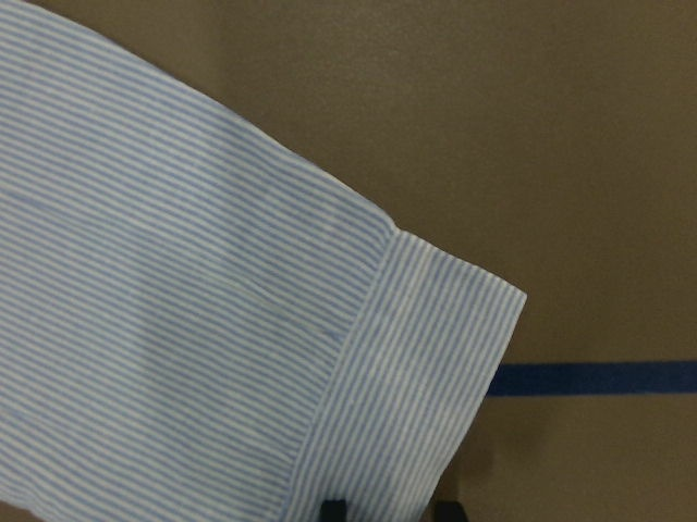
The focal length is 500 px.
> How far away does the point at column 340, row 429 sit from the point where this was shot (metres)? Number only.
0.145
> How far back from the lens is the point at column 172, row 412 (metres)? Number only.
0.150
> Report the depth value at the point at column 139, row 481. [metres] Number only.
0.148
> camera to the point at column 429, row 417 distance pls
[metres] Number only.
0.145
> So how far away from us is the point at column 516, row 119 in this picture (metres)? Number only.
0.145
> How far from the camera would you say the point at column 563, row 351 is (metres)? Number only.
0.148
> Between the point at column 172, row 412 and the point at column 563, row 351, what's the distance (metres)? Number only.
0.117
